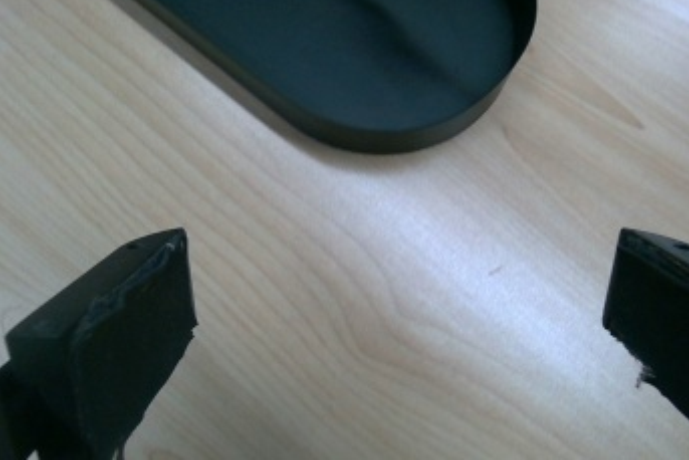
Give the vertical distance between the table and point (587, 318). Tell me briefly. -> Measured up from the table, point (587, 318) is at 0.000 m.
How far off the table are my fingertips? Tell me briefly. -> The tool tip's height over the table is 0.104 m.
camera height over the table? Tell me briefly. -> The lens's height over the table is 0.214 m.
